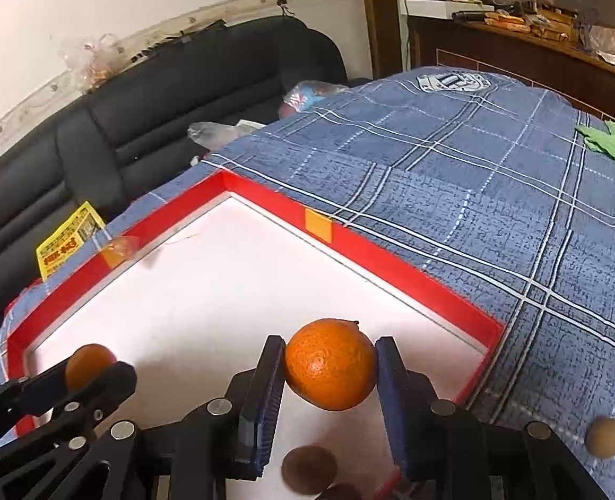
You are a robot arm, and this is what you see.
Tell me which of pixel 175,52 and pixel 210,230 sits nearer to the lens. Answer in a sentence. In the comparison between pixel 175,52 and pixel 210,230, the closer to the camera is pixel 210,230.
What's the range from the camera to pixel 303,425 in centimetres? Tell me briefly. Pixel 303,425 is at a depth of 14.5 cm.
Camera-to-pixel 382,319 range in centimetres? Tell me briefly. Along the camera's viewing axis, pixel 382,319 is 18.1 cm out.
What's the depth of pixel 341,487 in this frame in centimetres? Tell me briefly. The depth of pixel 341,487 is 11.1 cm.
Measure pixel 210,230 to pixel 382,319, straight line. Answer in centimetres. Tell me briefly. The straight-line distance between pixel 210,230 and pixel 382,319 is 16.3 cm.
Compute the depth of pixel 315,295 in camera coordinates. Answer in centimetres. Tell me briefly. Pixel 315,295 has a depth from the camera of 20.2 cm.
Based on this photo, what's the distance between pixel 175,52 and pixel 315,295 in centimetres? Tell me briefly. Pixel 175,52 and pixel 315,295 are 112.5 cm apart.
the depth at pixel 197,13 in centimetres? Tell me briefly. The image puts pixel 197,13 at a depth of 96.4 cm.
